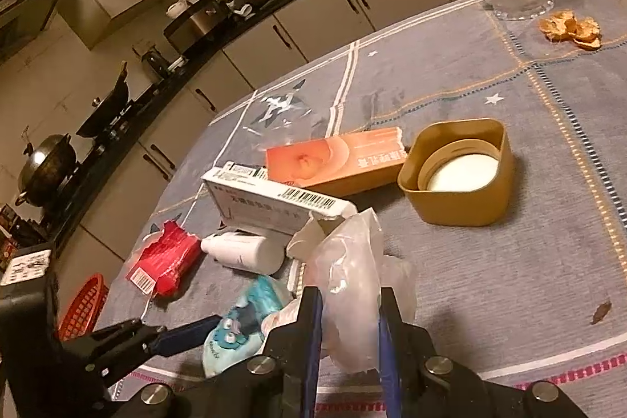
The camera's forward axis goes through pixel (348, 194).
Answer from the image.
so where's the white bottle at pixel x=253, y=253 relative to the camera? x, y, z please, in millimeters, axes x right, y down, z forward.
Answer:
(-65, 34, 245)
